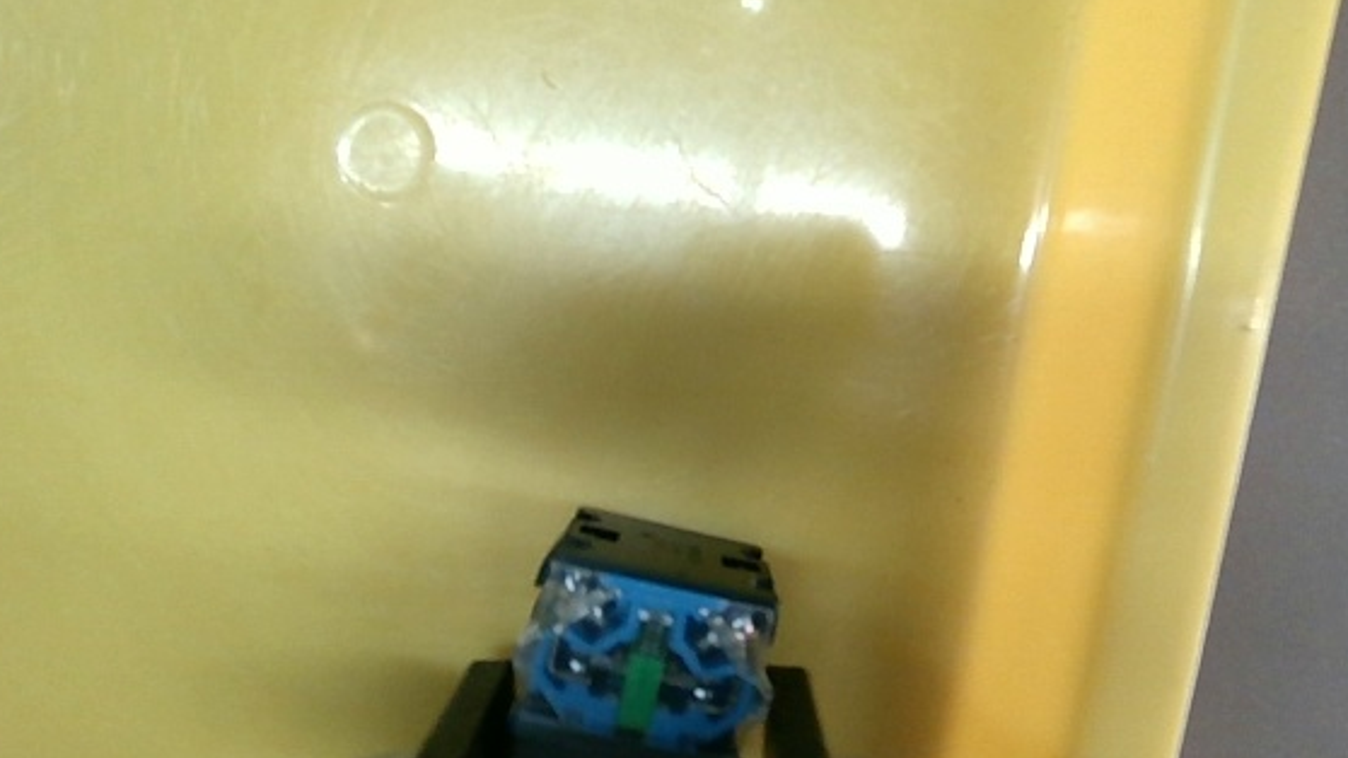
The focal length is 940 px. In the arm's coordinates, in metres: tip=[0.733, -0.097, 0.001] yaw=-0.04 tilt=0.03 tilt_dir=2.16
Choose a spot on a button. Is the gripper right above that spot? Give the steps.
Button: pixel (646, 662)
Spot straight below the gripper: (642, 720)
Offset right in the picture: about 0.004 m
Offset up in the picture: about 0.023 m
Picture right, in the arm's axes = (cos(yaw), sin(yaw)) = (cos(-0.04), sin(-0.04)) = (0.999, -0.040)
Picture up, in the arm's axes = (-sin(yaw), cos(yaw)) = (0.040, 0.999)
Move = offset right * picture right + offset up * picture up = 0.004 * (0.999, -0.040) + 0.023 * (0.040, 0.999) = (0.005, 0.023) m
Goal = tip + move = (0.733, -0.097) + (0.005, 0.023) = (0.738, -0.074) m
Distance to move = sqrt(0.005^2 + 0.023^2) = 0.024 m
Lined up (within 0.02 m)? 0.024 >= 0.02, so no
